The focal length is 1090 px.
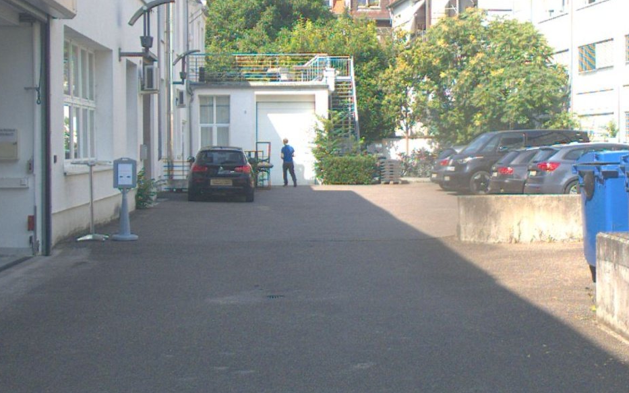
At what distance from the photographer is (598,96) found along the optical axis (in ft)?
159

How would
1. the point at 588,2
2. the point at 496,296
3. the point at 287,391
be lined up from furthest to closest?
the point at 588,2 → the point at 496,296 → the point at 287,391

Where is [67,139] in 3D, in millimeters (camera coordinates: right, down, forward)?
(-3671, -819, 16255)

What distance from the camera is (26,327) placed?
9803 millimetres

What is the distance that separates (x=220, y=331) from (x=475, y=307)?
244 cm

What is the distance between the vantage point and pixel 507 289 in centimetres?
1148

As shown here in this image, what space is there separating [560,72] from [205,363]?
1802 inches

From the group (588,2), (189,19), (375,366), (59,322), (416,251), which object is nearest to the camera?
(375,366)

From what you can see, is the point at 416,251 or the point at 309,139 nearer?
the point at 416,251

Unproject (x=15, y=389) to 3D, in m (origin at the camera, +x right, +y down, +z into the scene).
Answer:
(-1.95, 1.20, 7.22)

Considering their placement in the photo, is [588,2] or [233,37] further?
[233,37]

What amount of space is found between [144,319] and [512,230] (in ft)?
24.2

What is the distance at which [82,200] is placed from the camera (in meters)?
17.4

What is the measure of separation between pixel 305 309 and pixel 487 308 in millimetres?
1772

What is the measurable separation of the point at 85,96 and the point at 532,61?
33.3 m

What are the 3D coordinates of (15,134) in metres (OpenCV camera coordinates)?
(-4.13, -0.82, 15.11)

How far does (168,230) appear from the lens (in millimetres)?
19700

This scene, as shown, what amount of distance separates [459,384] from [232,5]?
69.1 metres

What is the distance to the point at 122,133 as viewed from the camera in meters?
21.8

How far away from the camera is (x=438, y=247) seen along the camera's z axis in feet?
50.7

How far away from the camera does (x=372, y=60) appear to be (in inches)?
2208

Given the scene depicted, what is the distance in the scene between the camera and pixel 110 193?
20367 mm
